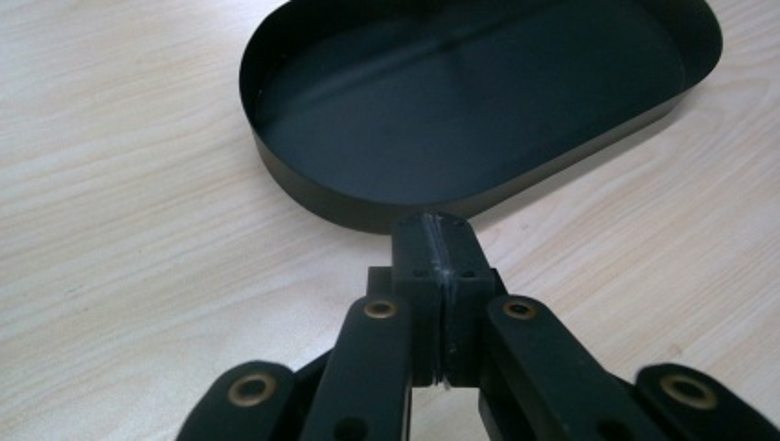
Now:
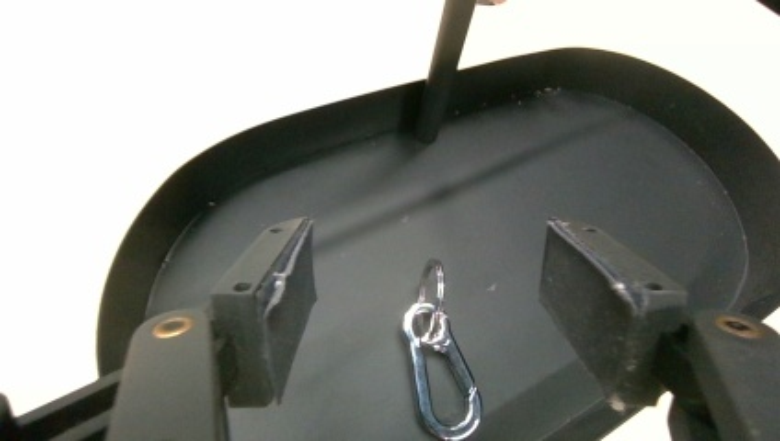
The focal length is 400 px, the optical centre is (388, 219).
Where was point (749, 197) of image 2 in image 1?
[686, 36]
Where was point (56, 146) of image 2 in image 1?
[162, 26]
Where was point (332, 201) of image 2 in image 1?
[370, 52]
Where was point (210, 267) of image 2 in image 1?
[292, 93]
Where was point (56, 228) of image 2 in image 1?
[178, 77]
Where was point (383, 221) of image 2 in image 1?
[409, 63]
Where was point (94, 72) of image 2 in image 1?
out of view
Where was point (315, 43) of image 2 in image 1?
out of view
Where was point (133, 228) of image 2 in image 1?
[248, 51]
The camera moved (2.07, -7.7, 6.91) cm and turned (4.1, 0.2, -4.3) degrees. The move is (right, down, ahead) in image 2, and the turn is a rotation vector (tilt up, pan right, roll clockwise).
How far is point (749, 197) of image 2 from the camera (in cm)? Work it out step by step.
In image 1: (686, 36)
Lens distortion: small
Without the rotation = (686, 36) rotated by (-4.1, -0.2, 4.3) degrees = (687, 92)
Disparity in y = 92 - 197 = -105 px
Pixels from centre = 92 - 219 = -127 px
Depth = (focal length * move down - pixels from centre * move ahead) / disparity = (400 * (-7.7) - (-127) * 6.91) / (-105) = (-3080 - (-877.57)) / (-105) = -2202.43 / (-105) = 21.0 cm
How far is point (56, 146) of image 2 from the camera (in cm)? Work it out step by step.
In image 1: (162, 26)
Lens distortion: small
Without the rotation = (162, 26) rotated by (-4.1, -0.2, 4.3) degrees = (181, 44)
Disparity in x = 181 - 56 = 125 px
Pixels from centre = 181 - 388 = -207 px
Depth = (focal length * move right - pixels from centre * move ahead) / disparity = (400 * 2.07 - (-207) * 6.91) / 125 = (828 - (-1430.37)) / 125 = 2258.37 / 125 = 18.1 cm
